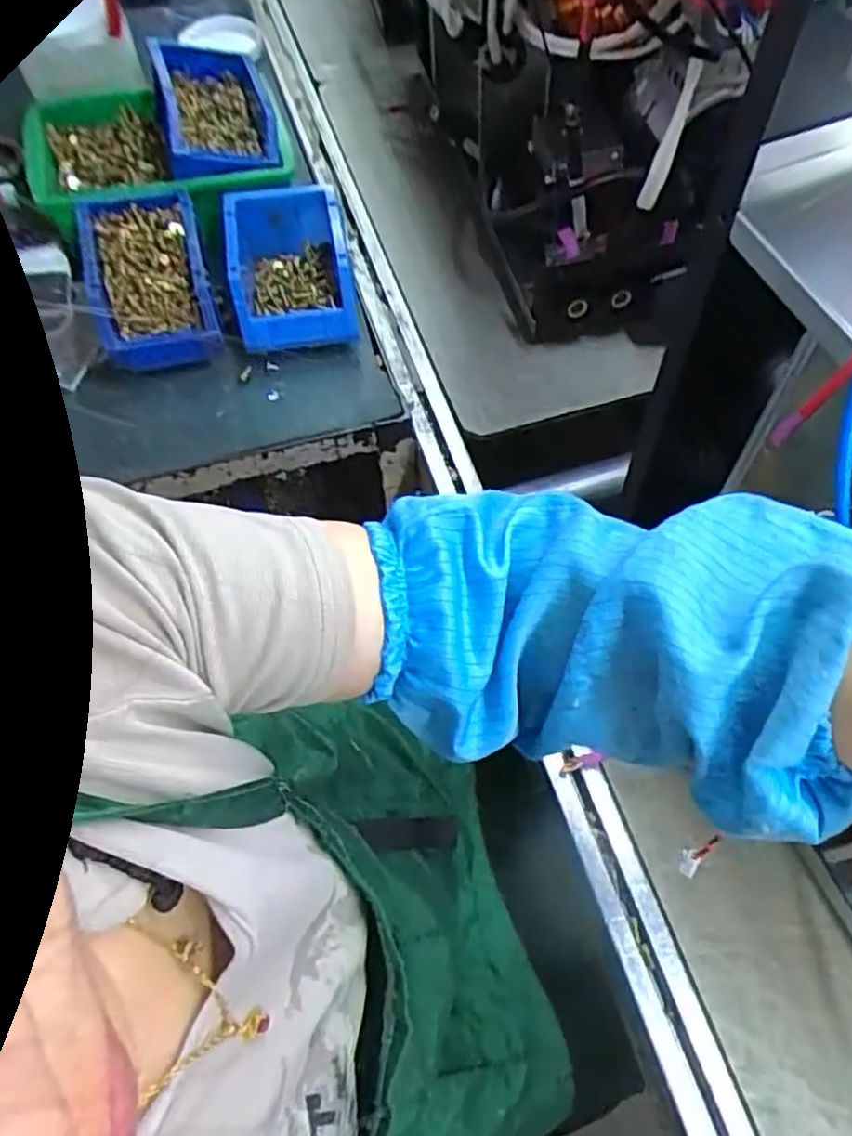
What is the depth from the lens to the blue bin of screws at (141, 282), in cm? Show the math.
Edges: (127, 199), (167, 370)
Actual span across the view ≈ 16.5 cm
Span in the image = √((167 − 127)² + (370 − 199)²) = 176 px
Focal length ≈ 730 px
Depth = focal length × actual span ÷ span in the image = 730 × 16.5 ÷ 176 = 68.4 cm
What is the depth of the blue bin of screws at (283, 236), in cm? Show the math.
Edges: (291, 187), (291, 351)
Actual span across the view ≈ 15.7 cm
Span in the image = 351 − 187 = 164 px
Depth = focal length × actual span ÷ span in the image = 730 × 15.7 ÷ 164 = 69.9 cm
